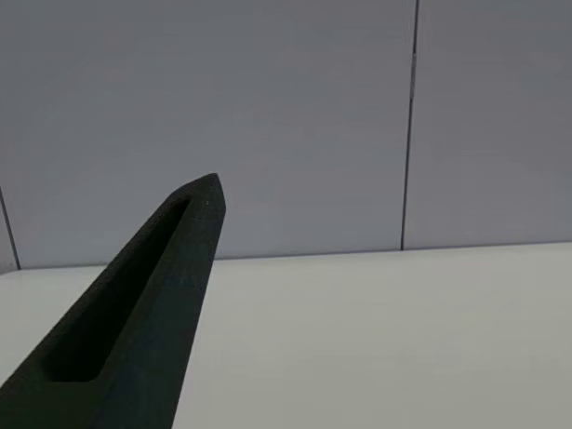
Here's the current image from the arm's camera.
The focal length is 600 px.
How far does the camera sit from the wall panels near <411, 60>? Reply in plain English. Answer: 59.7 cm, roughly.
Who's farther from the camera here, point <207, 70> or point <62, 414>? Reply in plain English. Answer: I think point <207, 70>.
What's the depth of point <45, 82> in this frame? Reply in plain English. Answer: Its depth is about 60.7 cm.
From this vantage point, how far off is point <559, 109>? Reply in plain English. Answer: The camera is 61.9 cm from point <559, 109>.
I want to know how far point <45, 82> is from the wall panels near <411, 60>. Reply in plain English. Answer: I get 34.5 cm.
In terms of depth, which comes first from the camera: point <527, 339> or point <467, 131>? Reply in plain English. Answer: It looks like point <527, 339> is nearer.
